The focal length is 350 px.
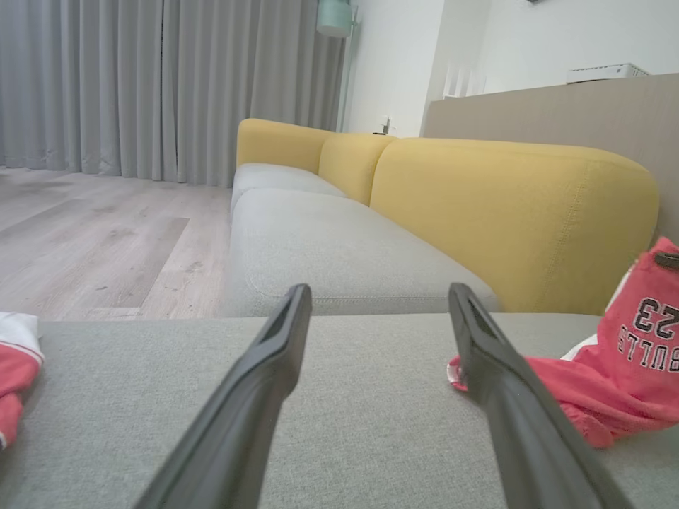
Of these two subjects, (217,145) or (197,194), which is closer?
(197,194)

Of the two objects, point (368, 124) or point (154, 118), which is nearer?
point (368, 124)

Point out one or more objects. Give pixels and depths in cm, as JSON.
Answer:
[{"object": "lifted shorts", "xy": [655, 353], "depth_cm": 27.1}, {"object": "yellow backrest", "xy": [513, 213], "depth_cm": 78.9}]

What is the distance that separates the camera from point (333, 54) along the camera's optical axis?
3.475 m

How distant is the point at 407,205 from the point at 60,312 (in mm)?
1175

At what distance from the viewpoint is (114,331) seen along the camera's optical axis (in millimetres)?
380

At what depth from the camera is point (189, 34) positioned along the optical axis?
313.7 cm

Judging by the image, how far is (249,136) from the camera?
2.741 meters

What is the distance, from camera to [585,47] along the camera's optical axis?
48.31 inches

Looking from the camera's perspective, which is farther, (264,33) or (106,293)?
(264,33)

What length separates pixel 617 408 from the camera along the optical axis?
0.826 ft

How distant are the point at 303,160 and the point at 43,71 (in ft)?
7.168

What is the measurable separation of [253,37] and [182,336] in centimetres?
359.6

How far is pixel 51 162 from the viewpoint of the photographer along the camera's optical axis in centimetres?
315.4

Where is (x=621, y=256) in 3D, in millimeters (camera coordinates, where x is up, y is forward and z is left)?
(-4, 702, -633)

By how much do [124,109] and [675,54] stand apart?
3.692 meters

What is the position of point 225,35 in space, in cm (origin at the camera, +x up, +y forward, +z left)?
(193.4, 320.8, 99.9)

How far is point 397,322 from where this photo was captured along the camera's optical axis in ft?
1.501
